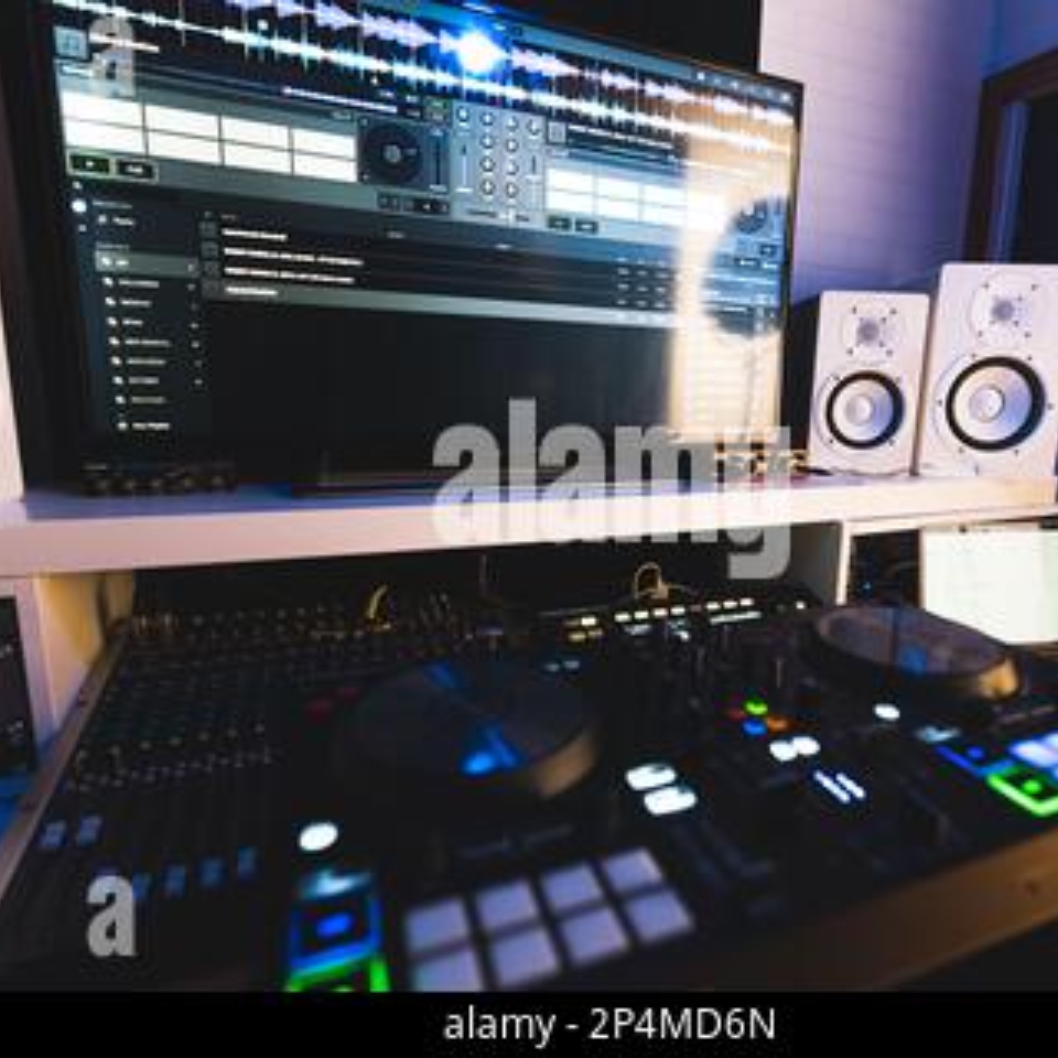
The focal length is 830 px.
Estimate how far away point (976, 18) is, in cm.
168.8
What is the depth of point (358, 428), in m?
1.01
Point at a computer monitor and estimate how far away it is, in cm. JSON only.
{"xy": [1006, 580], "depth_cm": 121.8}
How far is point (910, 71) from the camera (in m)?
1.62
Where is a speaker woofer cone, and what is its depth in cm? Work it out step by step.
Pixel: (996, 405)
Edge pixels: (953, 431), (1039, 378)
Span in the image = √((1039 − 953)² + (431 − 378)²) = 101 px
Actual span ≈ 15.4 cm
Depth = focal length × actual span ÷ span in the image = 830 × 15.4 ÷ 101 = 126.6 cm
